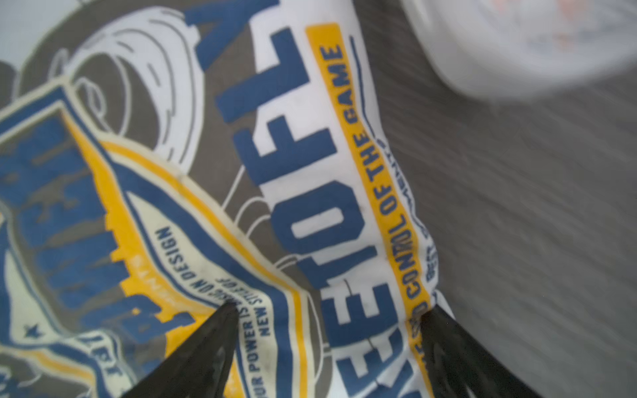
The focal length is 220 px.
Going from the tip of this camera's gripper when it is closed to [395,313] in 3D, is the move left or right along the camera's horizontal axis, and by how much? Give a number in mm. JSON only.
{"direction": "right", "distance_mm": 27}

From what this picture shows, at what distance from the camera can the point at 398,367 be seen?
85mm

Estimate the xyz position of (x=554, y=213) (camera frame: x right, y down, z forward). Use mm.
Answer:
(94, 8, 90)

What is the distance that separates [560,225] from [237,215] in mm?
127

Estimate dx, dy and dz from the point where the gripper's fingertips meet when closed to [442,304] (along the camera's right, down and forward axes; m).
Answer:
(0.052, -0.006, 0.002)

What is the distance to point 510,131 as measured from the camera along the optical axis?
89 millimetres

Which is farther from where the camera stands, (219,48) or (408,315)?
(408,315)

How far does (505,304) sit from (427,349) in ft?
0.136

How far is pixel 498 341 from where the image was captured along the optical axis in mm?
100

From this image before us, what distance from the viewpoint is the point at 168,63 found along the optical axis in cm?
6.3

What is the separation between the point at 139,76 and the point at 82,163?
1.38 inches

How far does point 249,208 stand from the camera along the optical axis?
0.246 feet

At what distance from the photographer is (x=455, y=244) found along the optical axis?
0.097 meters

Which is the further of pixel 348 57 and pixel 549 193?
pixel 549 193

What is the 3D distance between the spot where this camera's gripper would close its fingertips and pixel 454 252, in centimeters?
6.4

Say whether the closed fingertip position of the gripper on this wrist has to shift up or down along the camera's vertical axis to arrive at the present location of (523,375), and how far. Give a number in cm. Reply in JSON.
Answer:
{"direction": "down", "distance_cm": 2.6}

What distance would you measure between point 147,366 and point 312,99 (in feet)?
0.405

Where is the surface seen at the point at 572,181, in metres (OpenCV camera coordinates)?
(0.099, -0.004, 0.088)

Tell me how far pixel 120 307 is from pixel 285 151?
3.64 inches

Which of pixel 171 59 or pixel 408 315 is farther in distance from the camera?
pixel 408 315

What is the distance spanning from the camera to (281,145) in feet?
0.219

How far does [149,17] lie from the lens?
6.2cm

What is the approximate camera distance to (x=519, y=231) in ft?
0.305

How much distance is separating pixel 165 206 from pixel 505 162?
5.11 inches

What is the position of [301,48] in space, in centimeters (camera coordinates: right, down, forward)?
(-0.6, -3.6, 6.0)
